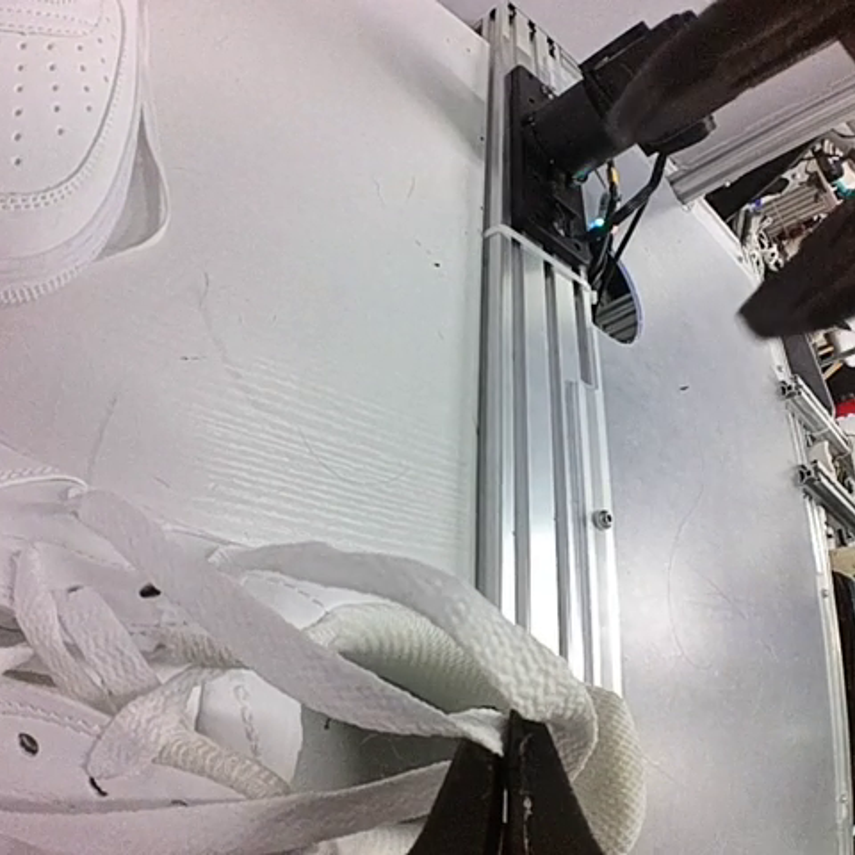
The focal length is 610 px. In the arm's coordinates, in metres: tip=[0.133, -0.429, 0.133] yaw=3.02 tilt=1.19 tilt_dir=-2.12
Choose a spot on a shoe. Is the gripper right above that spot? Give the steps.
Shoe: pixel (161, 747)
Spot straight below the gripper: (239, 718)
Error right in the image ≈ -0.053 m
Error up in the image ≈ -0.011 m
Image right, in the arm's axes = (cos(yaw), sin(yaw)) = (cos(3.02), sin(3.02)) = (-0.993, 0.121)
Image up, in the arm's axes = (-sin(yaw), cos(yaw)) = (-0.121, -0.993)
Move = error right × image right + error up × image up = -0.053 × (-0.993, 0.121) + (-0.011) × (-0.121, -0.993) = (0.054, 0.005) m
Goal = tip + move = (0.133, -0.429) + (0.054, 0.005) = (0.187, -0.424) m
Length of the move = √(0.054² + 0.005²) = 0.054 m
Lined up (within 0.02 m)? 0.054 ≥ 0.02, so no
